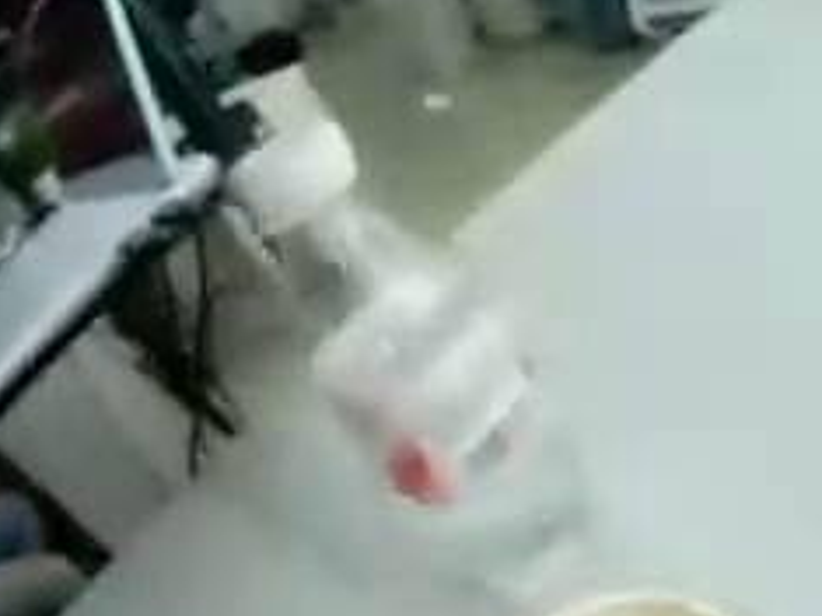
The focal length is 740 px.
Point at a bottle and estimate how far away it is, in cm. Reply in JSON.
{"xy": [417, 358], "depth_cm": 19.6}
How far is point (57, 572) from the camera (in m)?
1.083
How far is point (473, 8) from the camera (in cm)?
337.9
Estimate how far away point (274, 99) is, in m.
1.689
